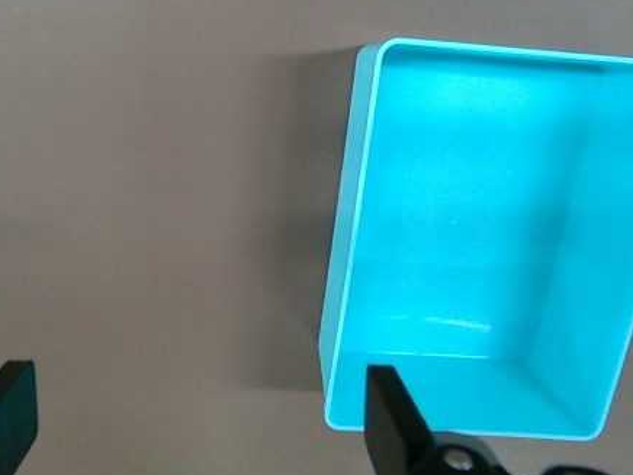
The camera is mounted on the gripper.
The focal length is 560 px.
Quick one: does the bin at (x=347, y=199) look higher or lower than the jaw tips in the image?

higher

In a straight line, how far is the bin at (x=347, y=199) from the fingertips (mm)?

320 millimeters

